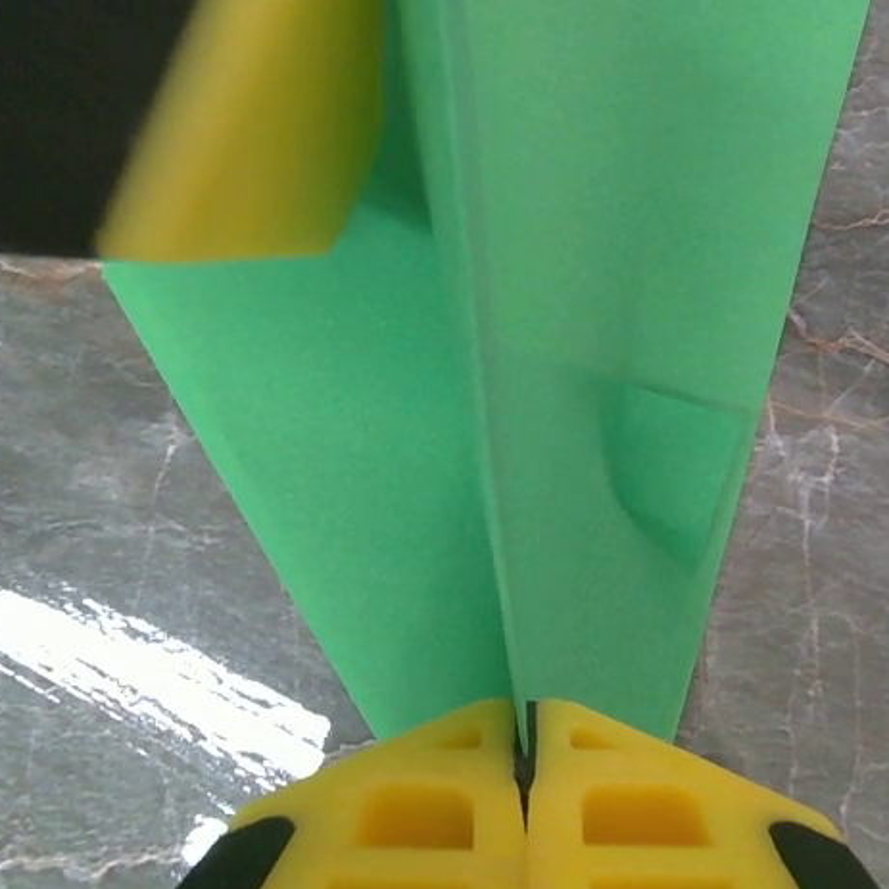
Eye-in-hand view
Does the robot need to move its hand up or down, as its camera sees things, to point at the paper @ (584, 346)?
up
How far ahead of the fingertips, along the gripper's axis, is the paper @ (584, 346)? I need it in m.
~0.033 meters
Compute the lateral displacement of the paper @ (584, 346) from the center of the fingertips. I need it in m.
0.007 meters to the right
